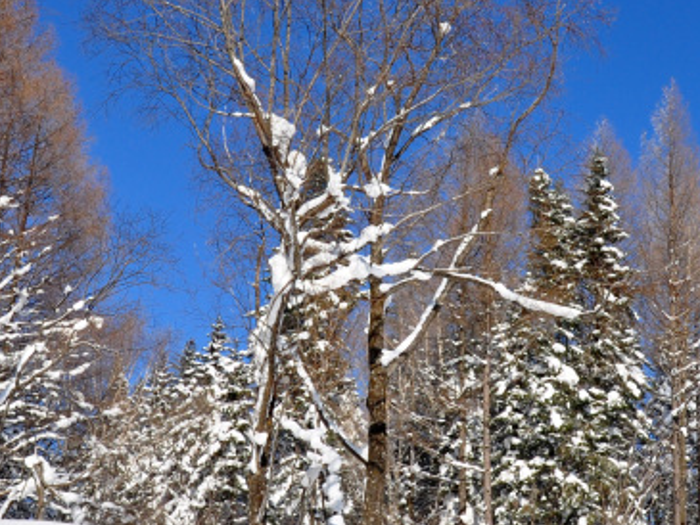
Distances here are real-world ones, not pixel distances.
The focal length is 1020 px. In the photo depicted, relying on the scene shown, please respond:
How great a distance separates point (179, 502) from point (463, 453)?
37.9 ft

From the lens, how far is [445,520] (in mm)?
20561

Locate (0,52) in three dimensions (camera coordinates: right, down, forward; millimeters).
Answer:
(-4199, -2536, 12479)

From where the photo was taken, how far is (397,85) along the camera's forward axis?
10069 millimetres

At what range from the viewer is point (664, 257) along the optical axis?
20188 mm

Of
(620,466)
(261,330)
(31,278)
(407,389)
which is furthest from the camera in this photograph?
(620,466)

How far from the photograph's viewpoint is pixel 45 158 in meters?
13.7

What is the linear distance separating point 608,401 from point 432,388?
3.75 metres

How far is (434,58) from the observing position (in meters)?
10.0

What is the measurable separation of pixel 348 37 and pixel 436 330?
36.0ft

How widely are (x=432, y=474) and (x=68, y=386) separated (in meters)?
11.8

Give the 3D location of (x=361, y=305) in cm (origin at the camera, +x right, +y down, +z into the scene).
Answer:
(18, 59, 1397)

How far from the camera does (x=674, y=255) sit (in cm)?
2015

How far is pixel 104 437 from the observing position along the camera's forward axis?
547 inches

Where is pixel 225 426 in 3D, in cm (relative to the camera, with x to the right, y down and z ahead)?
(-165, 221, 1384)

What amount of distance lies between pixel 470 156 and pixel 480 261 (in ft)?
5.36

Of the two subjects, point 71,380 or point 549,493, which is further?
point 549,493

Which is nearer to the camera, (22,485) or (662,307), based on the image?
(22,485)

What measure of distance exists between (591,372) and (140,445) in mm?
10344

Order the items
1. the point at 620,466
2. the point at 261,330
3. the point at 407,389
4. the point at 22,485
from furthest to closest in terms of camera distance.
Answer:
the point at 620,466 > the point at 407,389 > the point at 22,485 > the point at 261,330

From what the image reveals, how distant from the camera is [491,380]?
24.5 meters

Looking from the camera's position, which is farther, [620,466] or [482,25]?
[620,466]

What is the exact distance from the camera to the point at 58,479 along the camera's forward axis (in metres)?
11.9
